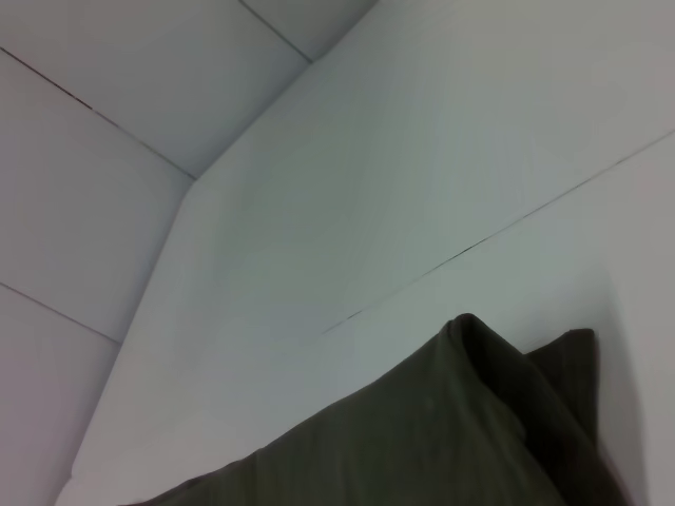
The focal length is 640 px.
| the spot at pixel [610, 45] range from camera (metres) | 0.427 |
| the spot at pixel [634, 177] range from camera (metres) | 0.344 |
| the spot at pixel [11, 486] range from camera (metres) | 0.851 |
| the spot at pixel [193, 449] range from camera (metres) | 0.600 |
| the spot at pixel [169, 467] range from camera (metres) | 0.623 |
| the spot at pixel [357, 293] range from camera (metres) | 0.514 |
